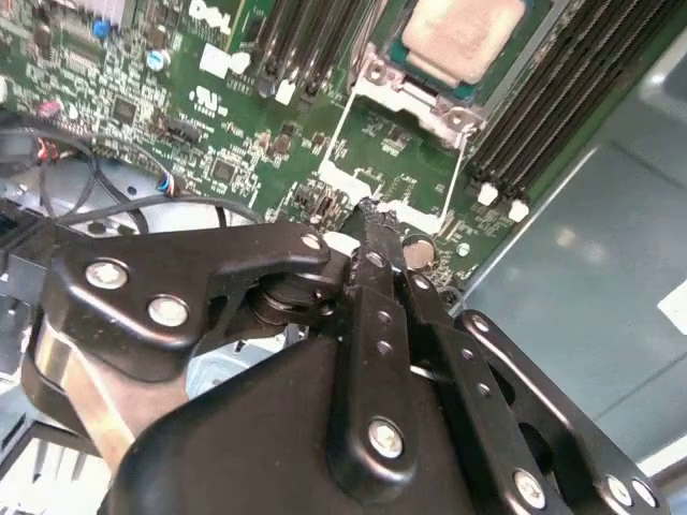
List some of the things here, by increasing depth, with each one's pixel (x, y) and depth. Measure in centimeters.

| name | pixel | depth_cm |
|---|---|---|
| black memory slot | [286, 16] | 19.1 |
| black memory slot | [325, 18] | 19.3 |
| black memory slot | [613, 49] | 19.4 |
| black memory slot | [304, 30] | 19.5 |
| black memory slot | [267, 38] | 19.5 |
| black memory slot | [576, 53] | 19.6 |
| black memory slot | [618, 70] | 19.8 |
| black memory slot | [326, 58] | 20.2 |
| black memory slot | [575, 78] | 20.3 |
| black memory slot | [503, 129] | 21.6 |
| green circuit board | [265, 155] | 23.2 |

